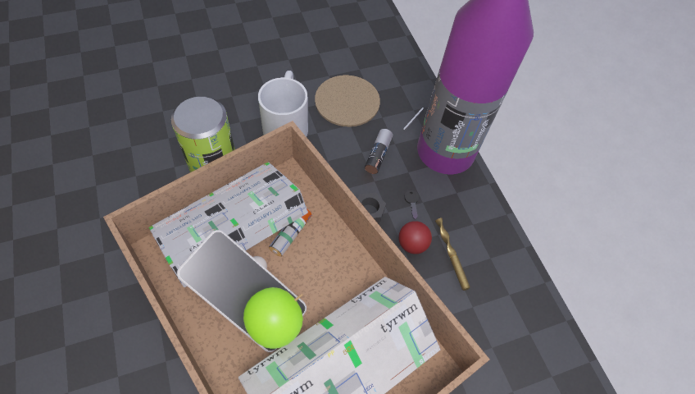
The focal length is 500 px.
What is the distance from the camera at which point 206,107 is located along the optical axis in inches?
24.13

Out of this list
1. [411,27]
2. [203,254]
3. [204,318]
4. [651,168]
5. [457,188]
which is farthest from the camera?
[411,27]

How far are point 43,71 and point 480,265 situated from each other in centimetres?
72.3

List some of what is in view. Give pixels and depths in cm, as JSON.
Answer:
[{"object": "mug", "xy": [283, 102], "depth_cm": 74.6}, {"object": "key", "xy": [412, 201], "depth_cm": 70.0}, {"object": "phone", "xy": [228, 277], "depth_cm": 56.8}, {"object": "can", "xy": [202, 130], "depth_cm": 59.4}]

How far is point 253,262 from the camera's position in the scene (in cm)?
57.9

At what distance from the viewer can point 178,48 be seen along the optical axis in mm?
828

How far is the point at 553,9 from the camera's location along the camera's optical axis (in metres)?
1.953

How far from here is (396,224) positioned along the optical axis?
684mm

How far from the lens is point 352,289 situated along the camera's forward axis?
0.630m

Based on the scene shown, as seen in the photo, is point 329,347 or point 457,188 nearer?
point 329,347

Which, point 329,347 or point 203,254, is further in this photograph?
point 203,254

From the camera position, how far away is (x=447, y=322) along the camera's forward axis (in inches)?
21.73

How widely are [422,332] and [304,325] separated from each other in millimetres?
148

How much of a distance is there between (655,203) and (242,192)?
4.556ft

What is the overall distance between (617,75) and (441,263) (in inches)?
59.04

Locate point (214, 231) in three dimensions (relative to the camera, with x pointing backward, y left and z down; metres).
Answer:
(-0.569, 0.151, 0.039)

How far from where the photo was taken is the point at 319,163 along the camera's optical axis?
2.118 feet

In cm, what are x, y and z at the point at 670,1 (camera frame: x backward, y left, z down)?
(-202.1, -130.4, -78.8)
